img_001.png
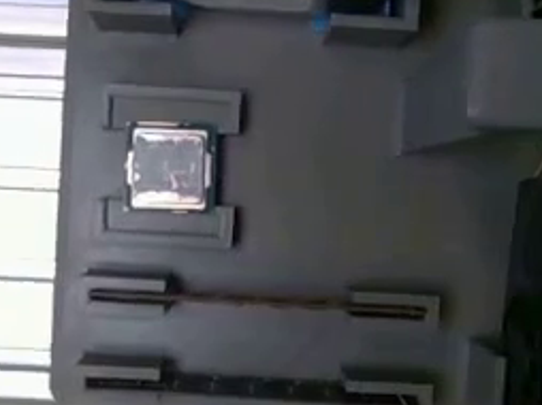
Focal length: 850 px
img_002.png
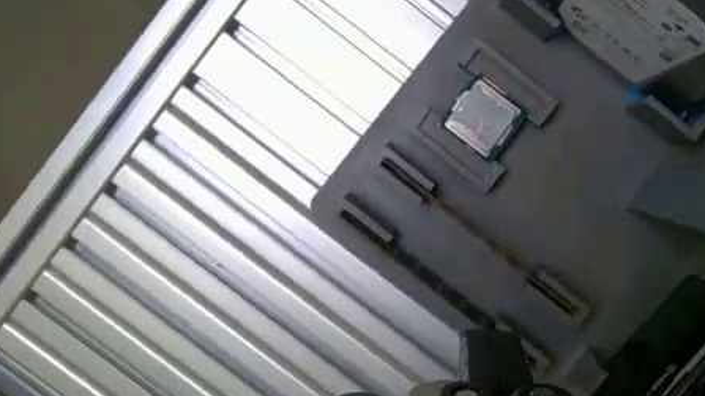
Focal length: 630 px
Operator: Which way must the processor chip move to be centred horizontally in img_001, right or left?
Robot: Right
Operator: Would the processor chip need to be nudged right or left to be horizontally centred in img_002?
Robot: Left
